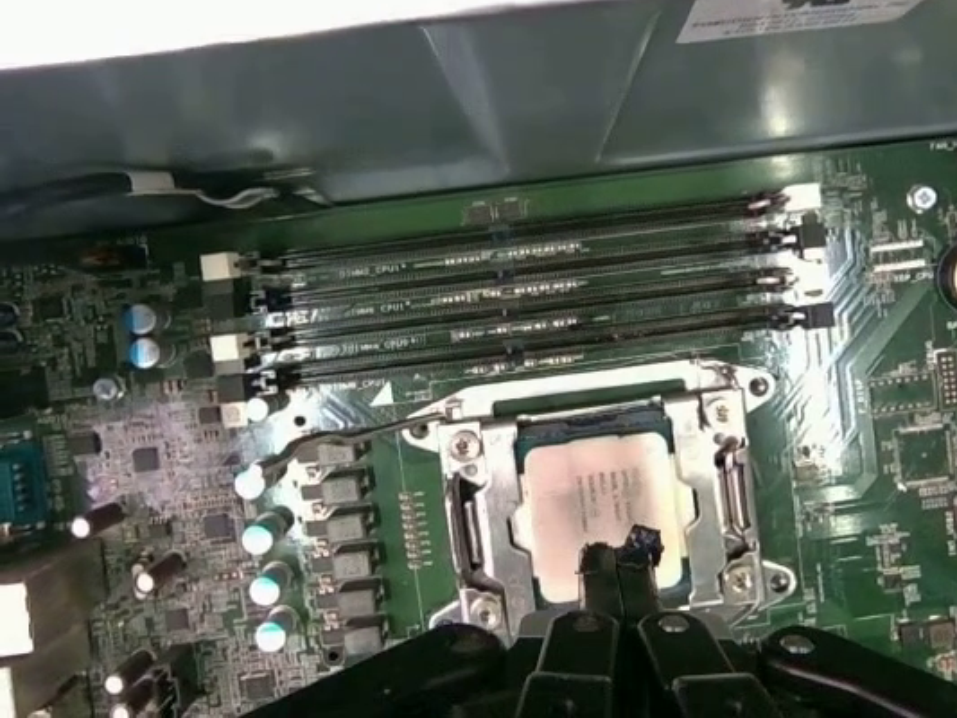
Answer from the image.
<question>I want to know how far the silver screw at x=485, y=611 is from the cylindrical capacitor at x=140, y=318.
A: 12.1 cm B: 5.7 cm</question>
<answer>A</answer>
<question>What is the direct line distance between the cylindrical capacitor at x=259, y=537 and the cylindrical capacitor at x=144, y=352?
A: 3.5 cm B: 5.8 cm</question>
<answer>B</answer>
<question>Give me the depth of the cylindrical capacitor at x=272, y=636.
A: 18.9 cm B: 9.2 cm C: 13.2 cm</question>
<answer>A</answer>
